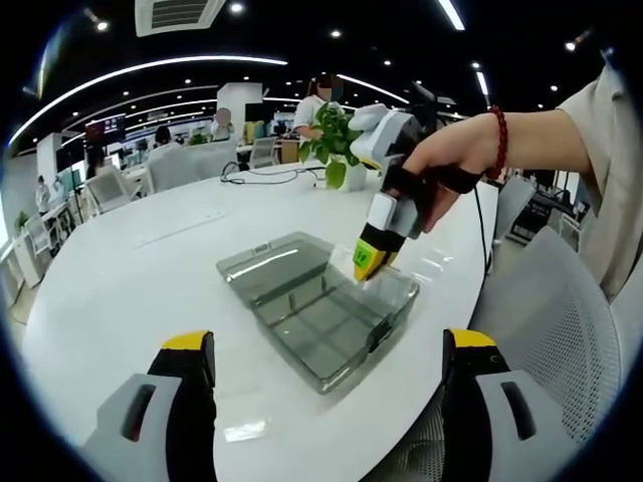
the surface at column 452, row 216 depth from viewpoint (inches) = 22.5
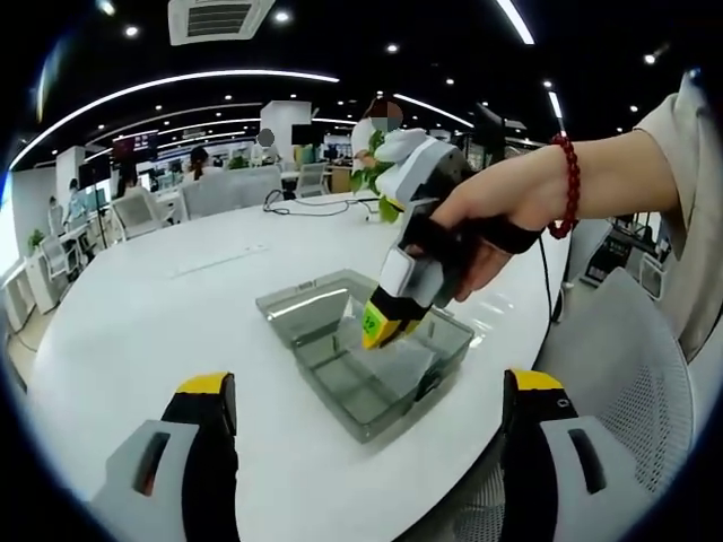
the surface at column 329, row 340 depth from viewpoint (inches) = 9.8
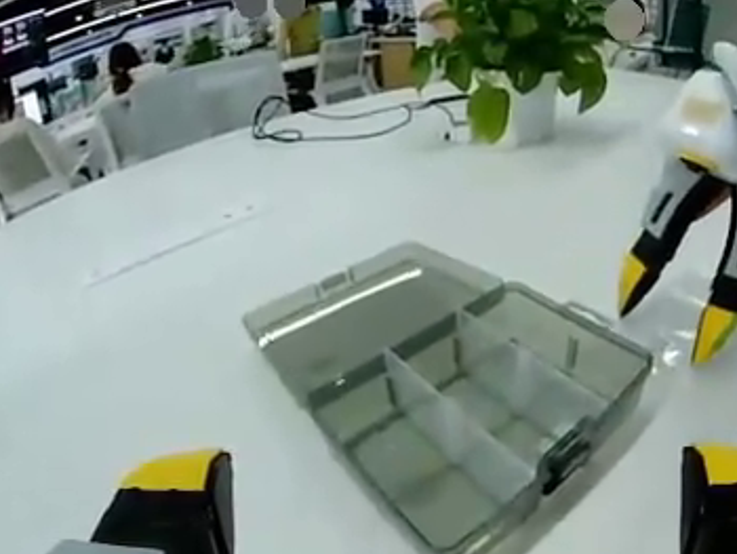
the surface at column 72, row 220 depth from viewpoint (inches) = 28.2
